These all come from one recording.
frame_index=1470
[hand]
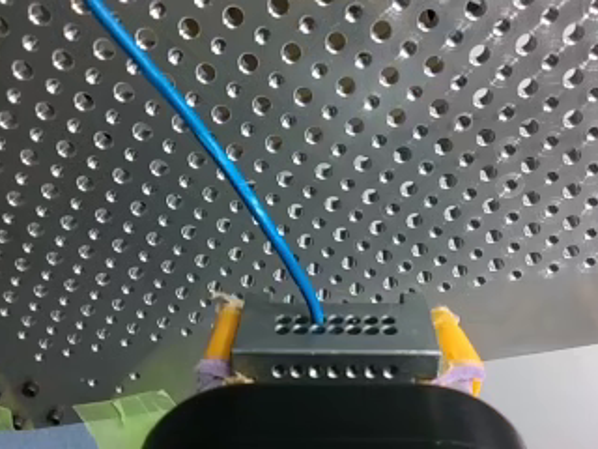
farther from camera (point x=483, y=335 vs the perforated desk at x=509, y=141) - Point x=483, y=335
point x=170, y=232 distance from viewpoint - 31 cm
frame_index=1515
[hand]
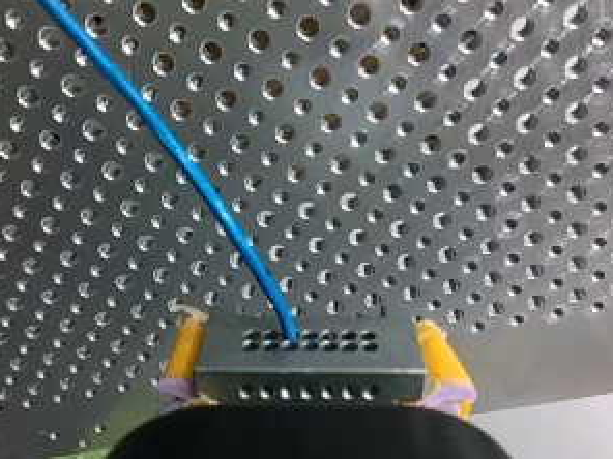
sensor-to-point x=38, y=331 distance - 34 cm
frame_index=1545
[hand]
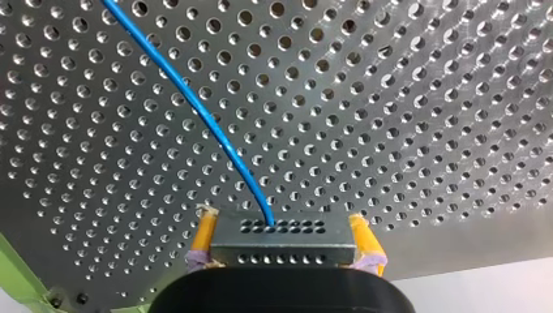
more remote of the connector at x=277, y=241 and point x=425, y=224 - Point x=425, y=224
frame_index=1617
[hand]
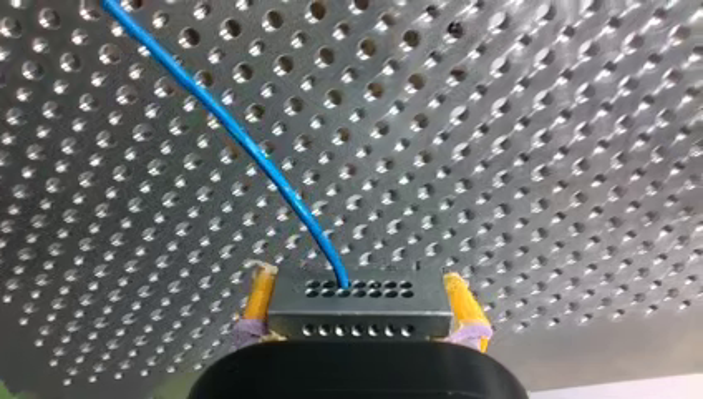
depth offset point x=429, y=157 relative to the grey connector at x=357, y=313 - 15 cm
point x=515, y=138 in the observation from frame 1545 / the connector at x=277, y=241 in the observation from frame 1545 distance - 24 cm
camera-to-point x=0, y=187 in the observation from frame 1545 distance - 31 cm
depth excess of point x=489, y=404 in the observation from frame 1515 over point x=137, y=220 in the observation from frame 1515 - 7 cm
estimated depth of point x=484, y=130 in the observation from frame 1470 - 27 cm
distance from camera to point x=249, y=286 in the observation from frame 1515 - 32 cm
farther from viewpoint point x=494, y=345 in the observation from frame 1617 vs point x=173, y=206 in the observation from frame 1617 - Point x=494, y=345 in the observation from frame 1617
